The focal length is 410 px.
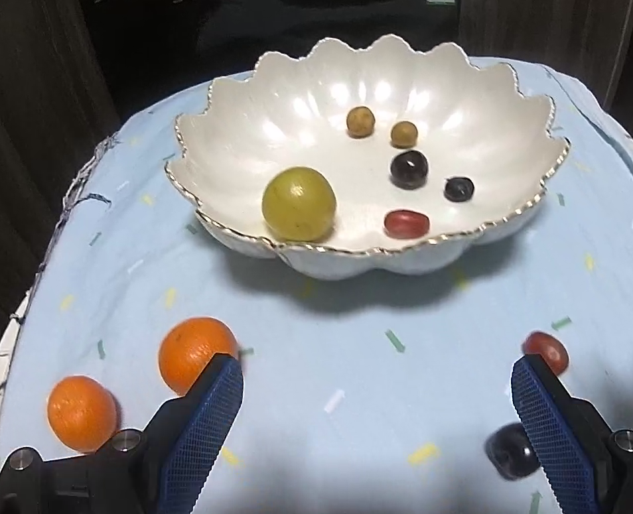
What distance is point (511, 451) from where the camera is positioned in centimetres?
15.4

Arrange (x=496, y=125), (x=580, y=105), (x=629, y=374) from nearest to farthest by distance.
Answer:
1. (x=629, y=374)
2. (x=496, y=125)
3. (x=580, y=105)

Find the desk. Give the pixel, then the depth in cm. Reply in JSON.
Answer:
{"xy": [382, 396], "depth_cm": 20.3}

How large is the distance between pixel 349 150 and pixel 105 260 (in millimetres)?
220

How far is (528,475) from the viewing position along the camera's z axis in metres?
0.16

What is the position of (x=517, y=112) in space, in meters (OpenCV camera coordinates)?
(0.156, -0.116, 0.282)

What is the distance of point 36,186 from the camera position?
485mm

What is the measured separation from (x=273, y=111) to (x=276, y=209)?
0.15 metres

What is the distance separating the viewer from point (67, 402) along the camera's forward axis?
7.29 inches

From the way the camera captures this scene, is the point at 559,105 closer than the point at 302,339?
No

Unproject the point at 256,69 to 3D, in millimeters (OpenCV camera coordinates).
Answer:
(-60, -170, 346)

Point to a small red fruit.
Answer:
[546, 351]

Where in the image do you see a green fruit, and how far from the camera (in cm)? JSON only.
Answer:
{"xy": [299, 204], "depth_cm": 24.5}

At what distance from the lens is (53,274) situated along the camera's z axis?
28.8 cm

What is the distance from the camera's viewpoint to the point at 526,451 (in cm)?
15.1

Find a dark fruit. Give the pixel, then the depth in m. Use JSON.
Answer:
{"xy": [511, 453], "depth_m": 0.154}

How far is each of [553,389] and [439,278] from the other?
0.17 m

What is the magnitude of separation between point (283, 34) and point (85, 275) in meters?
0.45

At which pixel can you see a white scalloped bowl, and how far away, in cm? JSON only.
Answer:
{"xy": [328, 144], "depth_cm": 34.6}

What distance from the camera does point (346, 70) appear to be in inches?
14.41

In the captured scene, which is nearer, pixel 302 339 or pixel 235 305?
pixel 302 339

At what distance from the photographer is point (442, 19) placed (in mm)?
513
